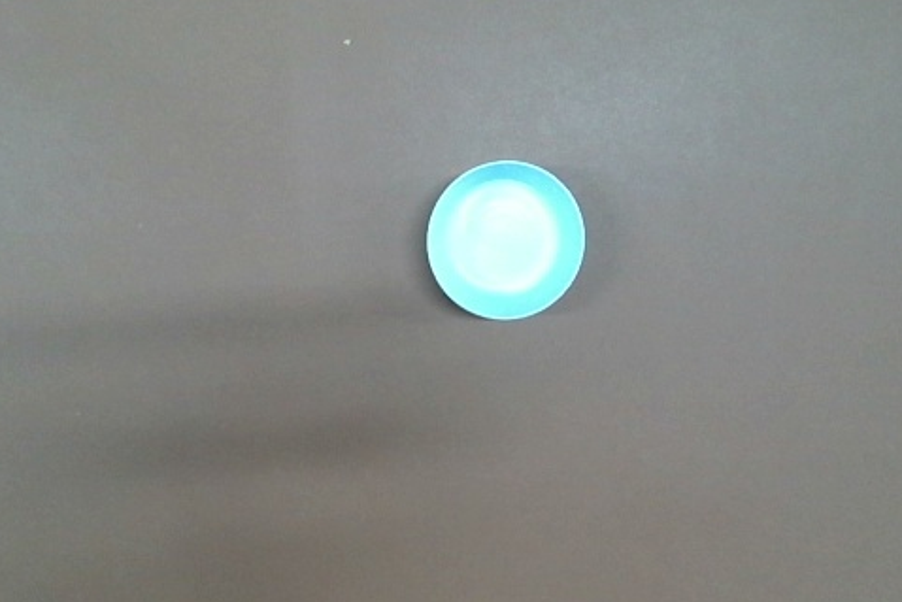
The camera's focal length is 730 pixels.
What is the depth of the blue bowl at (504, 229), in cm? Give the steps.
True size ≈ 12.2 cm
Edges: (449, 296), (561, 184)
Size in the image = √((561 - 449)² + (296 - 184)²) = 158 px
Distance = focal length × true size / size in the image = 730 × 12.2 / 158 = 56.4 cm
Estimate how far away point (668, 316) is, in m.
0.606
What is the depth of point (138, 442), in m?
0.644
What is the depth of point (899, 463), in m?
0.629
